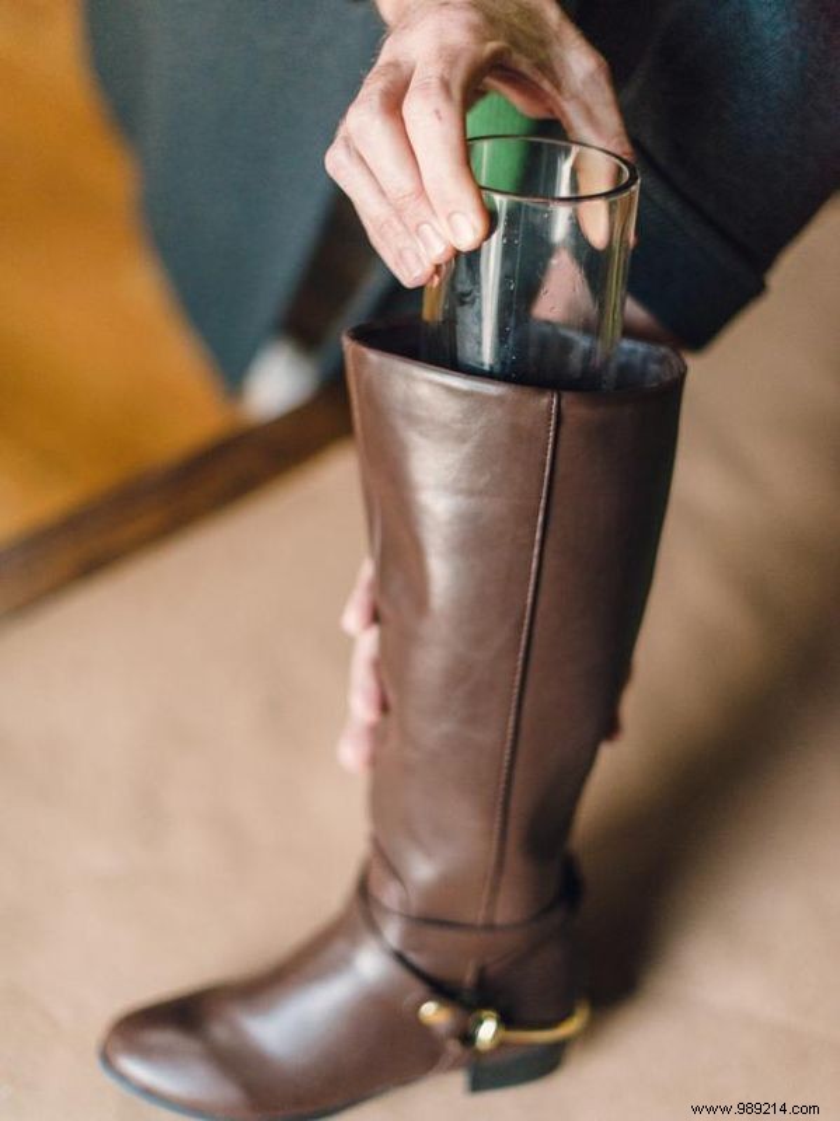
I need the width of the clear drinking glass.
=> 3.2 inches
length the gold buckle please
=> 3.5 inches
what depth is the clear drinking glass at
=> 36.4 inches
